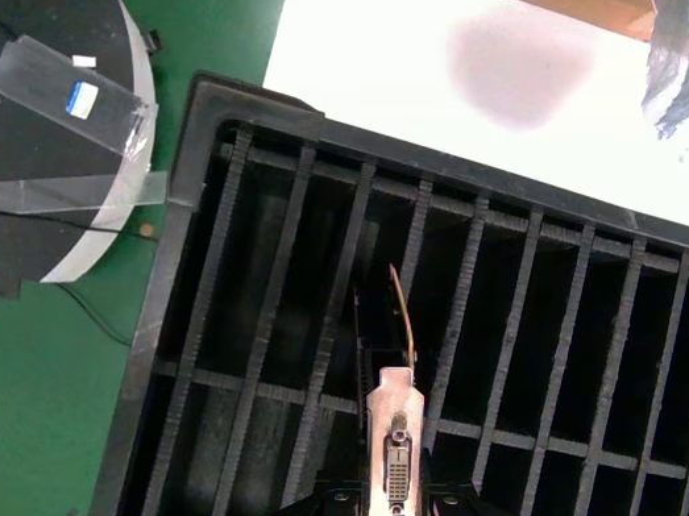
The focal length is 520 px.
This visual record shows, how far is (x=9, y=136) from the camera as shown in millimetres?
834

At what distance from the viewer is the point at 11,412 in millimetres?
1064

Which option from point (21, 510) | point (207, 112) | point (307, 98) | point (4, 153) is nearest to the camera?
point (207, 112)

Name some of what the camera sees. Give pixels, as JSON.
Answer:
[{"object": "card", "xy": [395, 446]}]

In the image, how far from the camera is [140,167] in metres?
0.899

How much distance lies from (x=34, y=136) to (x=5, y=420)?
23.88 inches

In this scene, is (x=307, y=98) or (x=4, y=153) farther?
(x=4, y=153)

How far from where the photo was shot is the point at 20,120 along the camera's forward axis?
0.836 metres

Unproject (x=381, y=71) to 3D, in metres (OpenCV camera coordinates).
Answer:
(0.033, -0.165, 0.461)

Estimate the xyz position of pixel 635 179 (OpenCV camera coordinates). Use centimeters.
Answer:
(28.1, -7.6, 48.7)

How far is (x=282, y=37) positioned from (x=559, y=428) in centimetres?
38.5

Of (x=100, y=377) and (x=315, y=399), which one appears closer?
(x=315, y=399)

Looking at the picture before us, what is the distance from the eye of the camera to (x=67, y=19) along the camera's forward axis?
2.808 feet

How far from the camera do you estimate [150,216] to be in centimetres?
107.9

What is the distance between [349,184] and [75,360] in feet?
3.184

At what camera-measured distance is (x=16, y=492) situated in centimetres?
106.2

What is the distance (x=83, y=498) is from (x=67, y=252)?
0.571 metres

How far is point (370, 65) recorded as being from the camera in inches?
18.11
